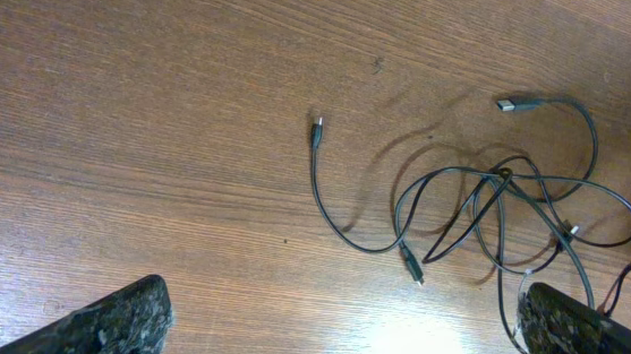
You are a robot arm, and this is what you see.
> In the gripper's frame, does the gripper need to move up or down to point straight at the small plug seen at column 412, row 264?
down
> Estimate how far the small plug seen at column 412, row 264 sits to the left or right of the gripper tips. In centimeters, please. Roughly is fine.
6 to the right
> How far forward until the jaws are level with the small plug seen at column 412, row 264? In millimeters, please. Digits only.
212
